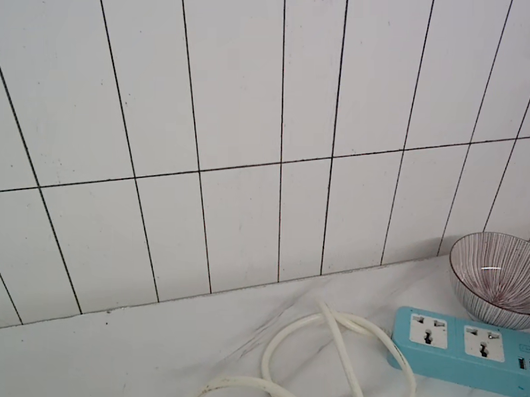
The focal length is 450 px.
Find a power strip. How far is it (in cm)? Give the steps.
Location: (515, 364)
Edge pixels: (477, 388), (492, 327)
Apparent span = sqrt((492 - 477)^2 + (388 - 327)^2) = 63 px
Physical span: about 5.4 cm
Distance from the camera = focal length * physical span / apparent span = 450 * 5.4 / 63 = 38.6 cm
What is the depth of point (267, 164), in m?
0.416
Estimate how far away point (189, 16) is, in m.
0.326
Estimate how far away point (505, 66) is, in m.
0.423
